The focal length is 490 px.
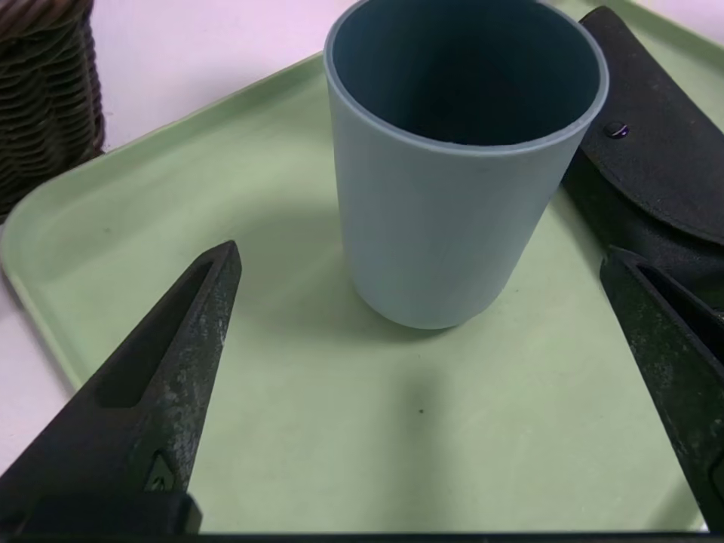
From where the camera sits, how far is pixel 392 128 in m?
0.11

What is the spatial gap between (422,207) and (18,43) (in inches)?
5.72

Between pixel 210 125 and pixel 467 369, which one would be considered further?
pixel 210 125

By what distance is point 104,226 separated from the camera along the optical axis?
22.4 cm

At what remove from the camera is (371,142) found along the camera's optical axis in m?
0.12

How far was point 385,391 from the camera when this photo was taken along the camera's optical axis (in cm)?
18.2

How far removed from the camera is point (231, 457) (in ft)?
0.56

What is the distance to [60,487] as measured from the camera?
63 mm

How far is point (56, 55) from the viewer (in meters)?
0.18

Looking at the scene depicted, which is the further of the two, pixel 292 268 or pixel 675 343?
pixel 292 268

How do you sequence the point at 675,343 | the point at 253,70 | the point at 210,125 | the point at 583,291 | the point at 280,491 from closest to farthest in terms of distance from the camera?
the point at 675,343 < the point at 280,491 < the point at 583,291 < the point at 210,125 < the point at 253,70

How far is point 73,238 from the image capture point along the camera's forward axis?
220mm

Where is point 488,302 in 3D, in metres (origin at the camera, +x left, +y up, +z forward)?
(-0.048, -0.012, 0.184)

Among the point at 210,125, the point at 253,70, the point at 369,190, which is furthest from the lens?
the point at 253,70

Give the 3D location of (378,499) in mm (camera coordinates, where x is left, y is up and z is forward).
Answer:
(-6, -77, 162)

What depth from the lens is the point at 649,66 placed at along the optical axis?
0.23 meters

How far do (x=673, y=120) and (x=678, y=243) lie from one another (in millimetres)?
62

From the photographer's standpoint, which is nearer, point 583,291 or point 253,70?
point 583,291

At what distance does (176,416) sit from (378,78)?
0.387ft

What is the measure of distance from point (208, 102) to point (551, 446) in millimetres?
243

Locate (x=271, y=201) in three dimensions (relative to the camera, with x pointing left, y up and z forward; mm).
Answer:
(43, 33, 233)

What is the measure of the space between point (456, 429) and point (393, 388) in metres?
0.03

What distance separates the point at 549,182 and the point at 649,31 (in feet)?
0.88
